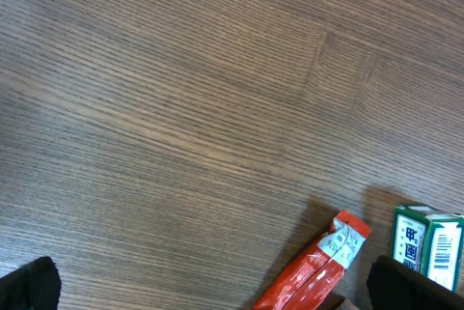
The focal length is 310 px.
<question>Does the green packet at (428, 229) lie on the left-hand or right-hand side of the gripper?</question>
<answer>Right.</answer>
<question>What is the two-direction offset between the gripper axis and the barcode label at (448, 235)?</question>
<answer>Right: 14.0cm / down: 4.8cm.</answer>
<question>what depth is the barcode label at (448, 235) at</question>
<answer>Approximately 18.6cm.</answer>
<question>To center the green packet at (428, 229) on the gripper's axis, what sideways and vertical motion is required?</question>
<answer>Right: 12.8cm / down: 4.5cm.</answer>
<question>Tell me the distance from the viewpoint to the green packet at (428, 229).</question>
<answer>Approximately 18.5cm.</answer>
